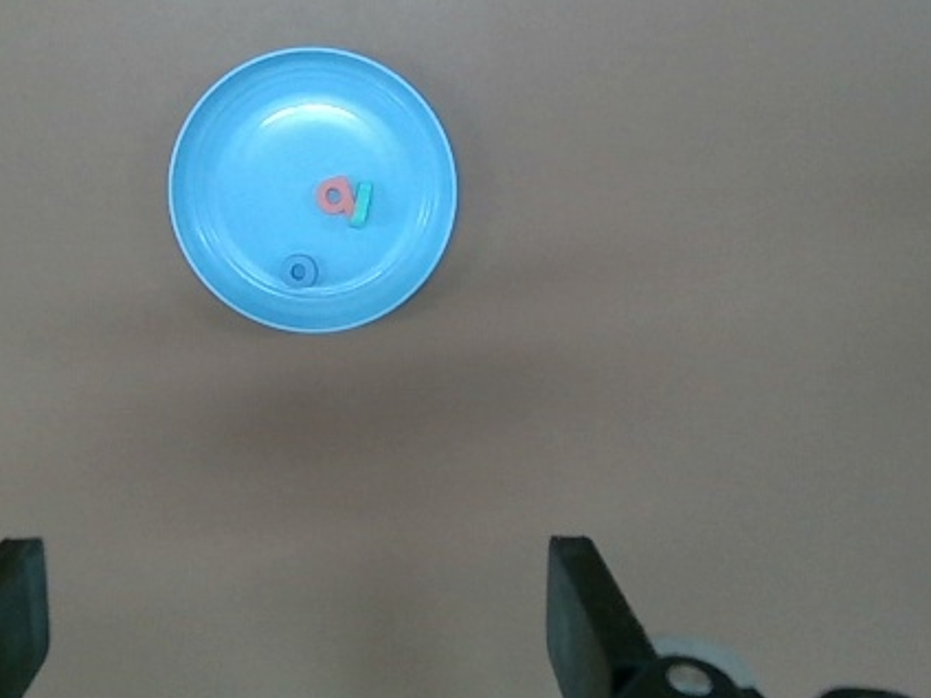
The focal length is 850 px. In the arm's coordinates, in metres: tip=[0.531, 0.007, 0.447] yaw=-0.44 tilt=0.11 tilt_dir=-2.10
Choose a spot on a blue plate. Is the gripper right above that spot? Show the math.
Blue plate: pixel (315, 189)
Spot straight below the gripper: (344, 196)
Error right in the picture ≈ -0.021 m
Error up in the picture ≈ 0.005 m
Picture right, in the arm's axes = (cos(yaw), sin(yaw)) = (cos(-0.44), sin(-0.44)) = (0.905, -0.426)
Picture up, in the arm's axes = (-sin(yaw), cos(yaw)) = (0.426, 0.905)
Move = error right × picture right + error up × picture up = -0.021 × (0.905, -0.426) + 0.005 × (0.426, 0.905) = (-0.017, 0.013) m
New position = tip + move = (0.531, 0.007) + (-0.017, 0.013) = (0.514, 0.020) m
Length of the move = √((-0.017)² + 0.013²) = 0.021 m
Lined up (within 0.02 m)? 0.021 ≥ 0.02, so no
